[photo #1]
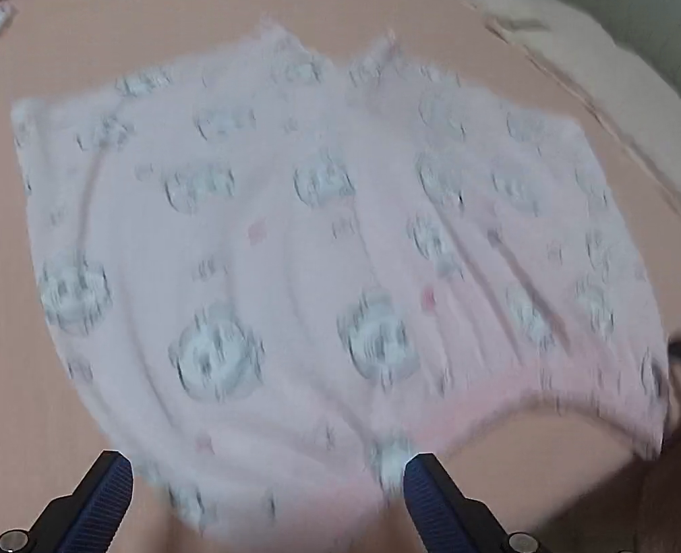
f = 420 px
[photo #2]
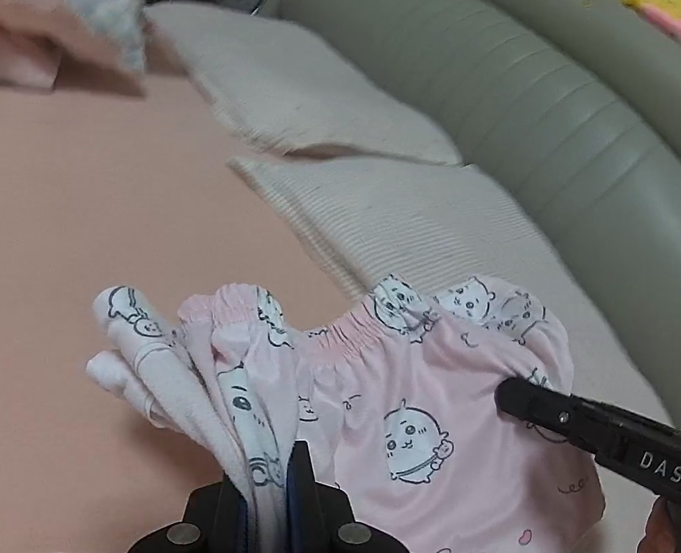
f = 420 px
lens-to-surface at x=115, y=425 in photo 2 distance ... 17.9 centimeters.
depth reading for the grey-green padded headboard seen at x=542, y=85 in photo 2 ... 66.6 centimeters.
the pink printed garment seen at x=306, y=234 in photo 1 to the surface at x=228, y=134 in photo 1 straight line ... 10.3 centimeters.
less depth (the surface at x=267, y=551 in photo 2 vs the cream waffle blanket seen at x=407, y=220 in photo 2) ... The surface at x=267, y=551 in photo 2.
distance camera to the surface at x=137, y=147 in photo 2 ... 35.3 centimeters.
